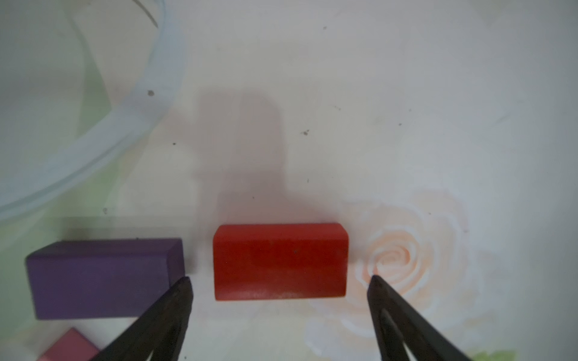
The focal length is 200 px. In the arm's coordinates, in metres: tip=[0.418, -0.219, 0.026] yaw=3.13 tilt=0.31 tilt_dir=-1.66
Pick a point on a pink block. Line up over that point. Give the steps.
Pink block: pixel (73, 347)
Going straight down, the gripper lands at: (282, 289)
Error right in the image: about -0.112 m
Error up in the image: about -0.036 m
Image right, in the arm's axes = (cos(yaw), sin(yaw)) = (cos(3.13), sin(3.13)) = (-1.000, 0.012)
Image up, in the arm's axes = (-sin(yaw), cos(yaw)) = (-0.012, -1.000)
Move = error right * image right + error up * image up = -0.112 * (-1.000, 0.012) + (-0.036) * (-0.012, -1.000) = (0.112, 0.035) m
Goal = tip + move = (0.418, -0.219) + (0.112, 0.035) = (0.530, -0.184) m
Distance to move = sqrt(0.112^2 + 0.035^2) = 0.117 m
Lined up before moving (within 0.02 m)? 0.117 >= 0.02, so no
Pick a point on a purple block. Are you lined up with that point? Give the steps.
Purple block: pixel (91, 279)
Going straight down, the gripper lands at: (282, 289)
Error right in the image: about -0.087 m
Error up in the image: about 0.007 m
Image right, in the arm's axes = (cos(yaw), sin(yaw)) = (cos(3.13), sin(3.13)) = (-1.000, 0.012)
Image up, in the arm's axes = (-sin(yaw), cos(yaw)) = (-0.012, -1.000)
Move = error right * image right + error up * image up = -0.087 * (-1.000, 0.012) + 0.007 * (-0.012, -1.000) = (0.087, -0.008) m
Goal = tip + move = (0.418, -0.219) + (0.087, -0.008) = (0.505, -0.227) m
Distance to move = sqrt(0.087^2 + (-0.008)^2) = 0.087 m
Lined up (within 0.02 m)? 0.087 >= 0.02, so no
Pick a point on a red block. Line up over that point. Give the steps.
Red block: pixel (271, 261)
Going straight down, the gripper lands at: (282, 289)
Error right in the image: about -0.005 m
Error up in the image: about 0.014 m
Image right, in the arm's axes = (cos(yaw), sin(yaw)) = (cos(3.13), sin(3.13)) = (-1.000, 0.012)
Image up, in the arm's axes = (-sin(yaw), cos(yaw)) = (-0.012, -1.000)
Move = error right * image right + error up * image up = -0.005 * (-1.000, 0.012) + 0.014 * (-0.012, -1.000) = (0.005, -0.014) m
Goal = tip + move = (0.418, -0.219) + (0.005, -0.014) = (0.423, -0.233) m
Distance to move = sqrt(0.005^2 + (-0.014)^2) = 0.015 m
Lined up before moving (within 0.02 m)? 0.015 < 0.02, so yes
